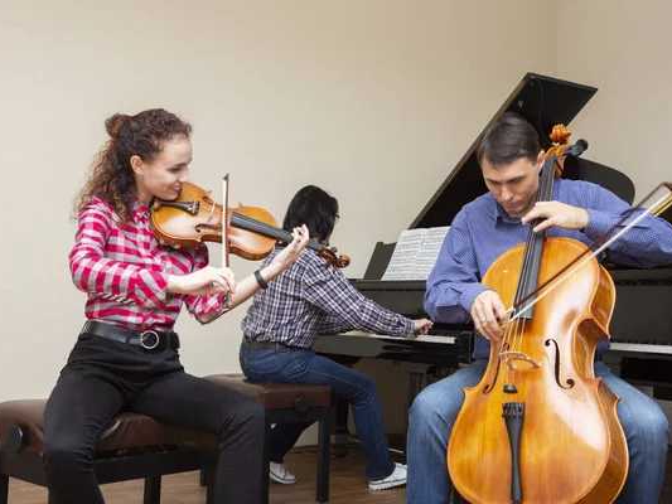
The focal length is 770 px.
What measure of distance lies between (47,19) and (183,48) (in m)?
0.63

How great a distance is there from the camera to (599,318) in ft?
5.58

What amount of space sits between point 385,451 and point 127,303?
62.6 inches

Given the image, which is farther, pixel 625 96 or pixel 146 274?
pixel 625 96

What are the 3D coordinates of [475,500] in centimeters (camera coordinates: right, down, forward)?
(29, 51, 157)

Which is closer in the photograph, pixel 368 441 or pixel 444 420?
pixel 444 420

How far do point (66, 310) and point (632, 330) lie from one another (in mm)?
2445

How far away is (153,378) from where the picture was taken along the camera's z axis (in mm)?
2025

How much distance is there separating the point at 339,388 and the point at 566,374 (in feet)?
5.19

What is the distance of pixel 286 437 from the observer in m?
3.30

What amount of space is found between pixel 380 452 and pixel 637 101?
2759mm

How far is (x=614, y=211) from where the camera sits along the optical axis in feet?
6.41

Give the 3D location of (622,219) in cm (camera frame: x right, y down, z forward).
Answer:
(66, -7, 176)

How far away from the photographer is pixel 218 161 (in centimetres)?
390

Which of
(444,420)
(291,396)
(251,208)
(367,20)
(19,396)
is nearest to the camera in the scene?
(444,420)

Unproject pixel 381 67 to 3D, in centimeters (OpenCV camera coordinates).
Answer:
(26, -106, 444)

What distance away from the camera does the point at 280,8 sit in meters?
4.09

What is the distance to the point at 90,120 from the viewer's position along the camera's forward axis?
142 inches

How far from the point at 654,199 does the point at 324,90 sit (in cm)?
193

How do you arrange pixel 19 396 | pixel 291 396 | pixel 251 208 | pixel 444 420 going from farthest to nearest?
1. pixel 19 396
2. pixel 291 396
3. pixel 251 208
4. pixel 444 420

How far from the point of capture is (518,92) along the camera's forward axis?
3.10 meters

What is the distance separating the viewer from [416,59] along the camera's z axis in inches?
181

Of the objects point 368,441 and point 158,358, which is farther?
point 368,441
